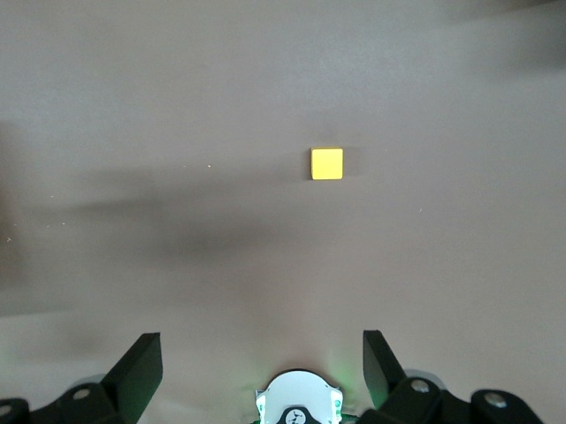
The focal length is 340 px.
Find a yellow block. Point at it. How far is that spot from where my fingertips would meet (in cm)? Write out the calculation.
Where the fingertips would meet: pixel (262, 337), depth ≈ 16.4 cm
Yellow block: pixel (327, 159), depth ≈ 56.1 cm
Ahead = object depth − fingertip depth = 56.1 − 16.4 = 39.7 cm
Right of the fingertips ≈ 8.0 cm
Down from the fingertips ≈ -14.8 cm
Distance = √(ahead² + right² + down²) = √(39.7² + 8.0² + (-14.8)²) = 43.1 cm
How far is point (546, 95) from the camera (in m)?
0.555
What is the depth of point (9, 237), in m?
0.672
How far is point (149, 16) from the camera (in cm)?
54.8
